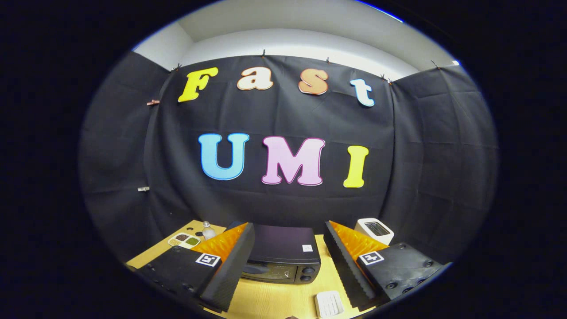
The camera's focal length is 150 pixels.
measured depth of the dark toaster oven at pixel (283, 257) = 331 mm
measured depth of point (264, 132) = 810 mm
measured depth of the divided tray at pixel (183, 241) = 488 mm
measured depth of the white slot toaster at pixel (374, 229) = 492 mm
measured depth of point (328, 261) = 487 mm
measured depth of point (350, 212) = 867 mm
